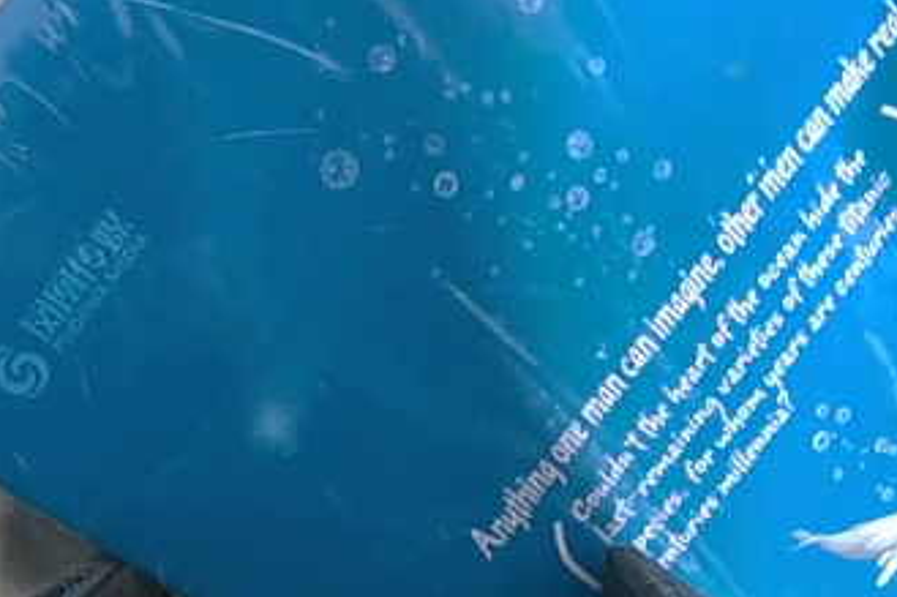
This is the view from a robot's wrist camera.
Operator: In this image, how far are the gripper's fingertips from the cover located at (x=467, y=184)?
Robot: 5 centimetres
